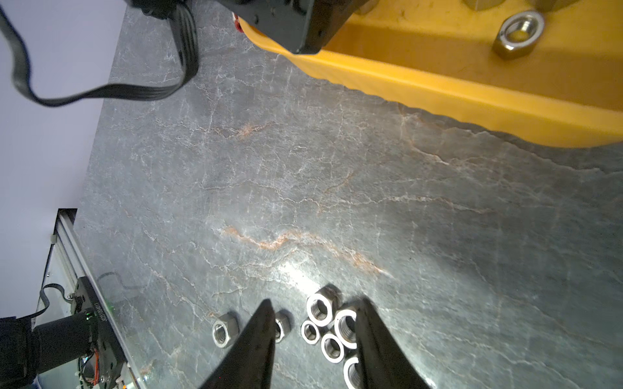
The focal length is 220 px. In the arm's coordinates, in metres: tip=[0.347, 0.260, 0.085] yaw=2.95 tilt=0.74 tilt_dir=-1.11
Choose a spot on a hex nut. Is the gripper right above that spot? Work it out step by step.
Hex nut: pixel (282, 328)
Going straight down, the gripper lands at: (361, 275)
Gap right in the image ≈ -0.065 m
Gap up in the image ≈ -0.047 m
Image right, in the arm's axes = (cos(yaw), sin(yaw)) = (cos(2.95), sin(2.95)) = (-0.982, 0.190)
Image up, in the arm's axes = (-sin(yaw), cos(yaw)) = (-0.190, -0.982)
Move = gap right · image right + gap up · image up = -0.065 · (-0.982, 0.190) + (-0.047) · (-0.190, -0.982) = (0.073, 0.034) m
New position = tip + move = (0.347, 0.260) + (0.073, 0.034) = (0.420, 0.294) m
Distance to move = √(0.073² + 0.034²) = 0.081 m
Lined up (within 0.02 m)? 0.081 ≥ 0.02, so no
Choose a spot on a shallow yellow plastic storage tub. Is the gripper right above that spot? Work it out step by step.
Shallow yellow plastic storage tub: pixel (412, 53)
Going straight down, the gripper lands at: (361, 275)
Gap right in the image ≈ 0.038 m
Gap up in the image ≈ 0.143 m
Image right, in the arm's axes = (cos(yaw), sin(yaw)) = (cos(2.95), sin(2.95)) = (-0.982, 0.190)
Image up, in the arm's axes = (-sin(yaw), cos(yaw)) = (-0.190, -0.982)
Move = gap right · image right + gap up · image up = 0.038 · (-0.982, 0.190) + 0.143 · (-0.190, -0.982) = (-0.064, -0.133) m
New position = tip + move = (0.347, 0.260) + (-0.064, -0.133) = (0.283, 0.127) m
Distance to move = √((-0.064)² + (-0.133)²) = 0.148 m
Lined up (within 0.02 m)? 0.148 ≥ 0.02, so no
